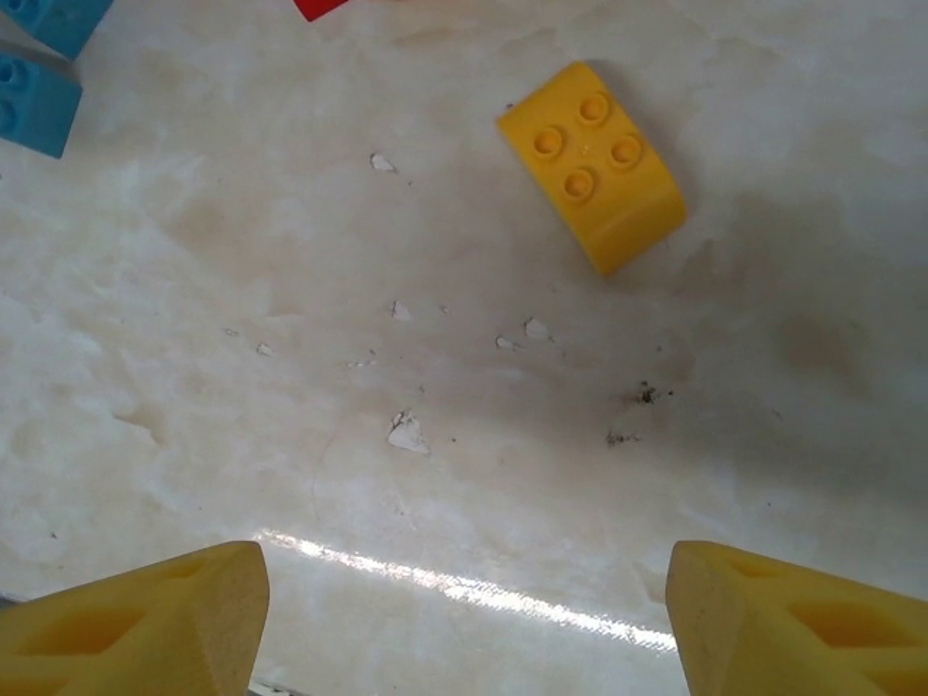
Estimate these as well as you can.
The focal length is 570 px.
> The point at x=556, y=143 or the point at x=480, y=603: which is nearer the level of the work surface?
The point at x=480, y=603
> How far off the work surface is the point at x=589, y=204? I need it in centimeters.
1.9 centimetres
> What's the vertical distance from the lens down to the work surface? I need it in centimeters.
18.9 centimetres
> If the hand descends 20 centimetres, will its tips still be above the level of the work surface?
No
